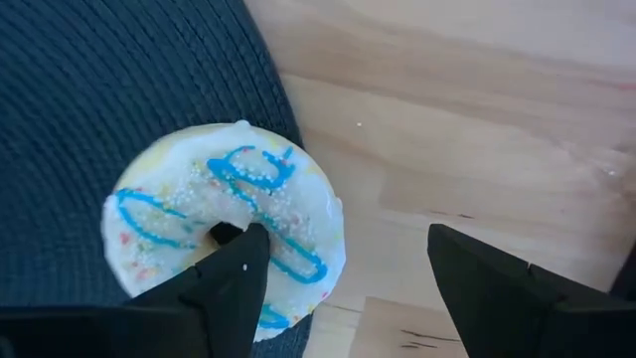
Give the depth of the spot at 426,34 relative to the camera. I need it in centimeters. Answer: Looks like 10.7 cm.
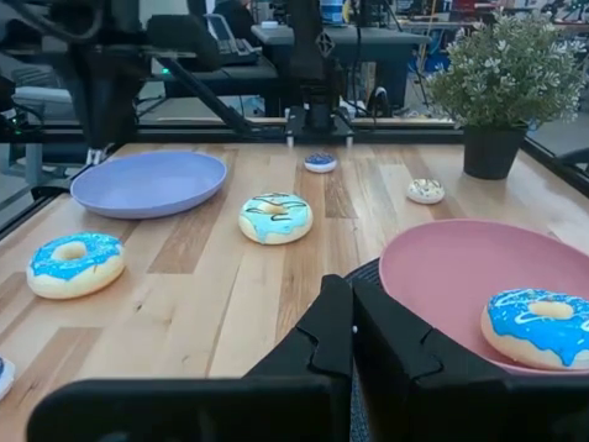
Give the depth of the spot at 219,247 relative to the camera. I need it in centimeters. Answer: Looks like 42.4 cm.
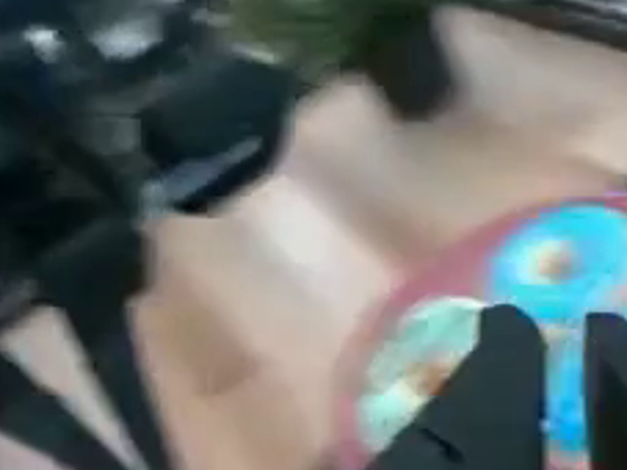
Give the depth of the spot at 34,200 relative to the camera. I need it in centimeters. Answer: Looks like 25.1 cm.
